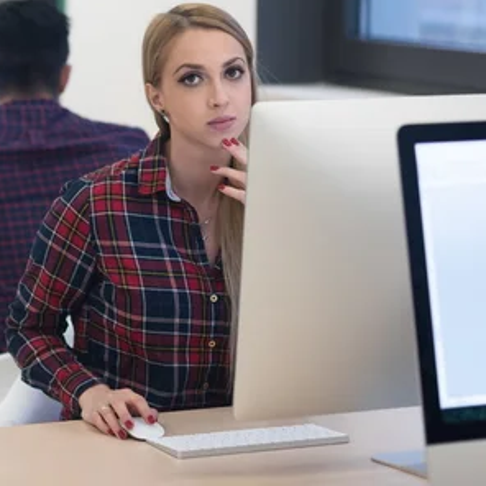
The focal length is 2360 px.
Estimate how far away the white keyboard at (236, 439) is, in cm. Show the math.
Edge pixels: (157, 449), (340, 432)
True size ≈ 23.4 cm
Apparent size = sqrt((340 - 157)^2 + (449 - 432)^2) = 184 px
Distance from the camera = focal length * true size / apparent size = 2360 * 23.4 / 184 = 300.1 cm
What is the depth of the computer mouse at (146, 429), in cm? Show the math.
Edge pixels: (128, 426), (164, 435)
True size ≈ 4.8 cm
Apparent size = sqrt((164 - 128)^2 + (435 - 426)^2) = 37 px
Distance from the camera = focal length * true size / apparent size = 2360 * 4.8 / 37 = 306.2 cm
